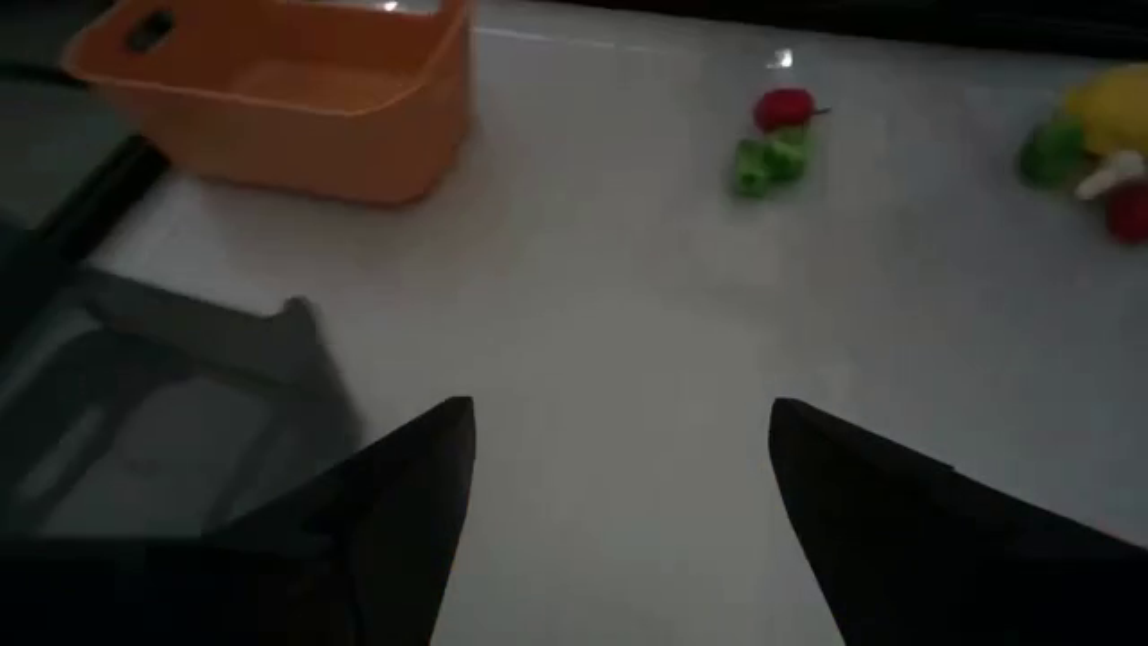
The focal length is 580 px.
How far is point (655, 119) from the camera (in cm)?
40.1
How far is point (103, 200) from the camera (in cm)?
35.2
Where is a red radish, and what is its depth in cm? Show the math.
Location: (782, 110)
Opposite edges: (755, 113), (813, 103)
Apparent size = √((813 - 755)² + (113 - 103)²) = 59 px
Real size ≈ 3.7 cm
Depth = focal length × real size / apparent size = 580 × 3.7 / 59 = 36.4 cm
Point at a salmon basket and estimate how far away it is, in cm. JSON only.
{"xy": [356, 81], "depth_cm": 42.1}
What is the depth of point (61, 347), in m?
0.31
